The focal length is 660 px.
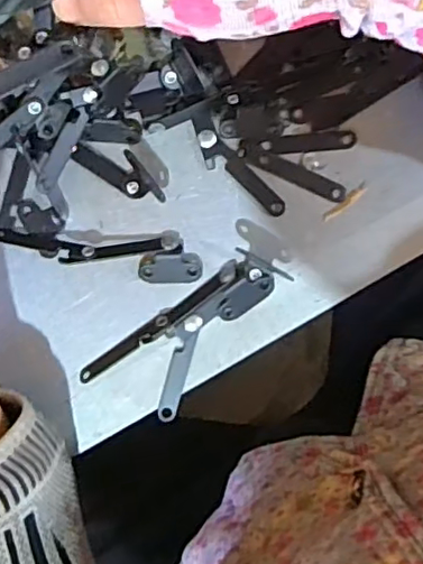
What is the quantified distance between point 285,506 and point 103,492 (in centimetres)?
19.8

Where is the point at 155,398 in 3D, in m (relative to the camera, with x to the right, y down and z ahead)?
(-0.027, 0.054, 0.321)

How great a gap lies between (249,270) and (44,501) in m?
0.133

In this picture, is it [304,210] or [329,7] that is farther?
[304,210]

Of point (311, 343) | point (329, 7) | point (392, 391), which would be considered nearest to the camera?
point (329, 7)

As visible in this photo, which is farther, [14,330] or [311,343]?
[311,343]

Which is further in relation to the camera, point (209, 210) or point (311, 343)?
point (311, 343)

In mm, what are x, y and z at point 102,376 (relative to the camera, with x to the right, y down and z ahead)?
(-52, 44, 320)

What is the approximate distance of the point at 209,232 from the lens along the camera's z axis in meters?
0.312

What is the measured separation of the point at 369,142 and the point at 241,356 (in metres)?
0.116

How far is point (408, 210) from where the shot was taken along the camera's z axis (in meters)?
0.305

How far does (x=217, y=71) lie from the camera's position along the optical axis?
29.8cm

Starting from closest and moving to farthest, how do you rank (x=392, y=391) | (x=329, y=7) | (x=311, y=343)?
(x=329, y=7) → (x=392, y=391) → (x=311, y=343)

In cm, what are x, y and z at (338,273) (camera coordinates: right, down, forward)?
(5.9, -0.5, 31.3)

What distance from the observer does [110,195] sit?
0.310 metres

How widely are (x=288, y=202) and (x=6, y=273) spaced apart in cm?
13.9

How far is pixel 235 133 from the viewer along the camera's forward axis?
0.303 meters

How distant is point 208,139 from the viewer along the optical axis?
30.3 cm

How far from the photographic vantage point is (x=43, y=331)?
12.57 inches

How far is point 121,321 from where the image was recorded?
317mm

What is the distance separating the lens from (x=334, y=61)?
29.8 centimetres

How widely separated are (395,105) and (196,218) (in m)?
0.106

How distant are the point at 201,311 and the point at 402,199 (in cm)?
10.6
